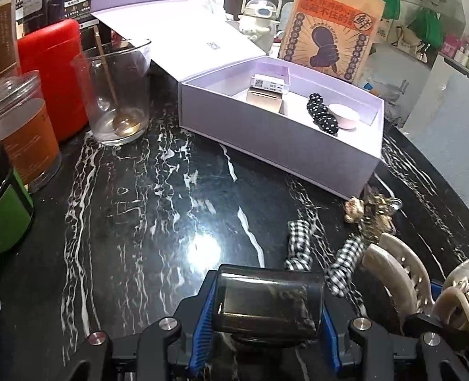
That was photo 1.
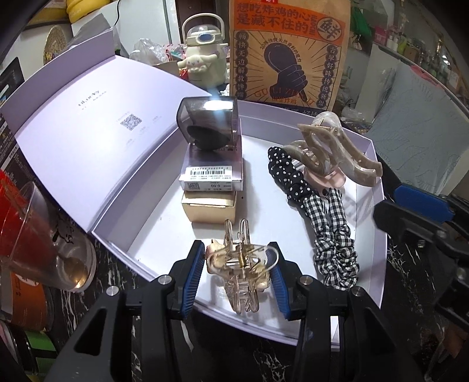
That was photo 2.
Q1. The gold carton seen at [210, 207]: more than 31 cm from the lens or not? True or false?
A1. False

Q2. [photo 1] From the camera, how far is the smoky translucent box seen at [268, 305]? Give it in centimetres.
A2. 8.5 cm

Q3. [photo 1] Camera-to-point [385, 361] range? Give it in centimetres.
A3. 4.8 cm

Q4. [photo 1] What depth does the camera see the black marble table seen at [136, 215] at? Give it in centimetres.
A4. 19.1 cm

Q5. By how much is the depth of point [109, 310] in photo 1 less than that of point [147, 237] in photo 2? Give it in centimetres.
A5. 3.3 cm

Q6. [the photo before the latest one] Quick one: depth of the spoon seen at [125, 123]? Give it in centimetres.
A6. 24.1 cm

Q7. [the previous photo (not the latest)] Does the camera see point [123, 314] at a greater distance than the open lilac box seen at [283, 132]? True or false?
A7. False

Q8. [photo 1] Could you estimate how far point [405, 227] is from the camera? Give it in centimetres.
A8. 21.0 cm

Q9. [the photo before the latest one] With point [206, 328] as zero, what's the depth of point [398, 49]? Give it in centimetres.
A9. 158.9 cm

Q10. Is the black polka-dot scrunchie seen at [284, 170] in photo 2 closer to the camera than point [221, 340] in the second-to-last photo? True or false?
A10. False

